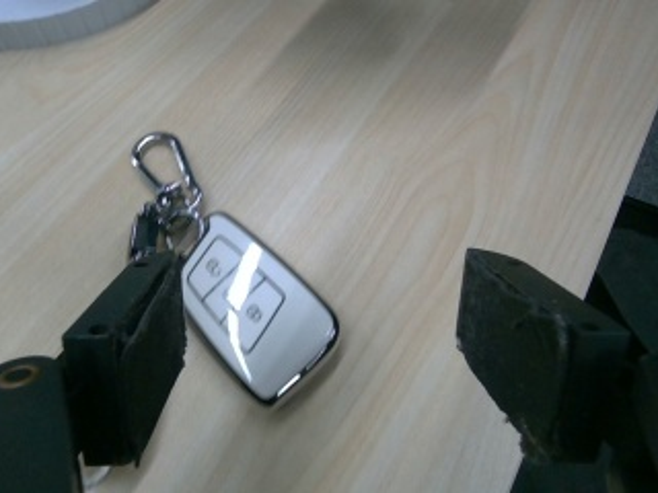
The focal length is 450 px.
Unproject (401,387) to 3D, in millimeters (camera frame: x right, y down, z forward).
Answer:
(25, 49, 157)

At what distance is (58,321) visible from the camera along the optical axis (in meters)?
0.16

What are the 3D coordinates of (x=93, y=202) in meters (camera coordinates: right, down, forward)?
(-0.099, -0.018, 0.178)

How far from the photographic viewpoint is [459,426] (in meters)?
0.15

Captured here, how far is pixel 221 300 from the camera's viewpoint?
14.8 cm

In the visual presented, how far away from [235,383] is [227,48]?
164 mm

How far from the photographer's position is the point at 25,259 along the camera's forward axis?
0.541 feet

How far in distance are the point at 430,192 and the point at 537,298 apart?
4.64 inches

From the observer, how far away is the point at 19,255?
16.5 centimetres

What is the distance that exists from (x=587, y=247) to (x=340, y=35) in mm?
152

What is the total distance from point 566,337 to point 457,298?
103mm

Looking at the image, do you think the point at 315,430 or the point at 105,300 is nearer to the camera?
the point at 105,300

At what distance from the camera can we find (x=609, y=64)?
233mm

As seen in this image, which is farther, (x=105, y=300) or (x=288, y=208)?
(x=288, y=208)

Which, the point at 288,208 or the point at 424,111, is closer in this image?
the point at 288,208

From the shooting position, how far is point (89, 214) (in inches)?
6.91

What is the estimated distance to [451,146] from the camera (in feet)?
0.67

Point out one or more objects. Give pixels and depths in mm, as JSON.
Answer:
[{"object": "slick key fob", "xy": [260, 317], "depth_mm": 147}]
